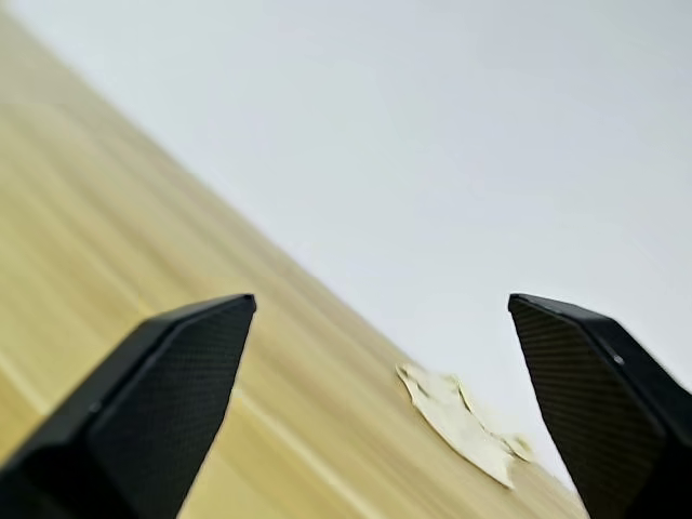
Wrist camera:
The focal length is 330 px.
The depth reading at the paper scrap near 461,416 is 540 mm.
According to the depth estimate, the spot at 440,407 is 532 mm from the camera.
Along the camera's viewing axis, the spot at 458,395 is 583 mm out.
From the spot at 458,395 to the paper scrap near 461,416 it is 48 mm.
